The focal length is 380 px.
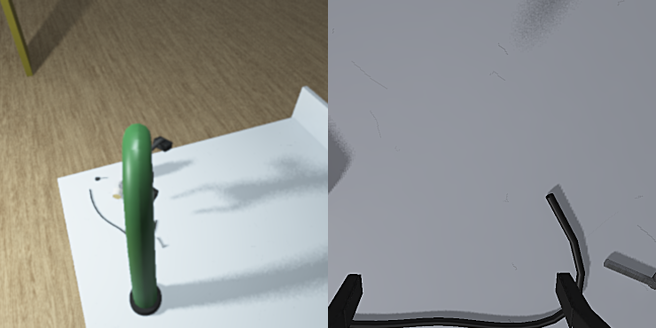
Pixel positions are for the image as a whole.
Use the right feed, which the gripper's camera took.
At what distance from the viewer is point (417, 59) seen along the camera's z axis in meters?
0.222

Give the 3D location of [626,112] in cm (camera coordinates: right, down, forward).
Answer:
(8.2, -3.2, 23.7)

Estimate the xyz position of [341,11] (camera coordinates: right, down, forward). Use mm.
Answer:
(-85, -87, 213)

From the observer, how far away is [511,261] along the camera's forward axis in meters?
0.265

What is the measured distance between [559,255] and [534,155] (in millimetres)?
74

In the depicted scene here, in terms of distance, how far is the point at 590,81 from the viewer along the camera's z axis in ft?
0.756

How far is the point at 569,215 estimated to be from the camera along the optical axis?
25.6cm

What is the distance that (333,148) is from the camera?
23.6 cm

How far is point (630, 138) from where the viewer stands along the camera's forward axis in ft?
0.793

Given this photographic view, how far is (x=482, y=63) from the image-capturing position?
22.5cm

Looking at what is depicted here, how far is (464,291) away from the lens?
10.67 inches
